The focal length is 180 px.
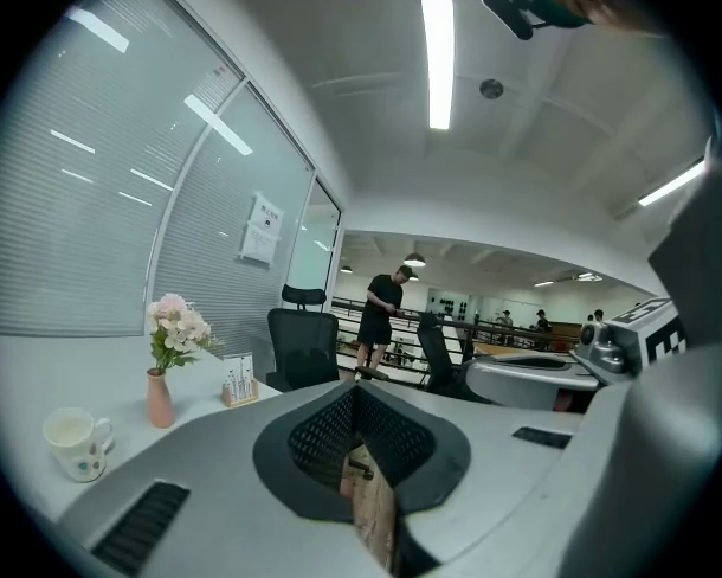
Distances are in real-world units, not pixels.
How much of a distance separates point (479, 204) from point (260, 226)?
2884 mm

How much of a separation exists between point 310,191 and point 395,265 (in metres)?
4.219

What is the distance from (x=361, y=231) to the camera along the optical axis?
8.971 feet

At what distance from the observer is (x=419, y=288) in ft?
19.307

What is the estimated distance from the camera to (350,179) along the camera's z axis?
2601mm

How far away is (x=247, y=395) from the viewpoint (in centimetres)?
43.6

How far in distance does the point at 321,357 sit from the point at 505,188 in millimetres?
3451

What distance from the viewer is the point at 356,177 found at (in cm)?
278.7

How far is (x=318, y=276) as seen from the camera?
7.669ft

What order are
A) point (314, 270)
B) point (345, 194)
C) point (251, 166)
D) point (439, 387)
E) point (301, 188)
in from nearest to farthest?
point (251, 166), point (439, 387), point (301, 188), point (314, 270), point (345, 194)

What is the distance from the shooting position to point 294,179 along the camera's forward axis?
56.70 inches

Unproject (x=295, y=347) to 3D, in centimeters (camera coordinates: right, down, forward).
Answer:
(-43.0, 38.6, 110.5)

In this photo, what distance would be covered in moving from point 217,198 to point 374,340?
2.244m

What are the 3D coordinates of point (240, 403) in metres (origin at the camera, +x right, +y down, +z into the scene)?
(-0.345, 0.330, 0.406)

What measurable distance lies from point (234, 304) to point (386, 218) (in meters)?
2.311

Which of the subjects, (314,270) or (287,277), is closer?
(287,277)

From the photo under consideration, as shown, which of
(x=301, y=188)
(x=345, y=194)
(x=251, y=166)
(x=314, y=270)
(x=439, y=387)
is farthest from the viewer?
(x=345, y=194)

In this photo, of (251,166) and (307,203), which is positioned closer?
(251,166)

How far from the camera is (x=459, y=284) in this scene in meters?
5.616

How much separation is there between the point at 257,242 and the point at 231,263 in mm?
266

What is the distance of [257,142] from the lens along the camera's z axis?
960 millimetres

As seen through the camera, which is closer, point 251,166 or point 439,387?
point 251,166

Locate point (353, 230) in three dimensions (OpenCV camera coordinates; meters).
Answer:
(-0.120, -0.924, 2.740)
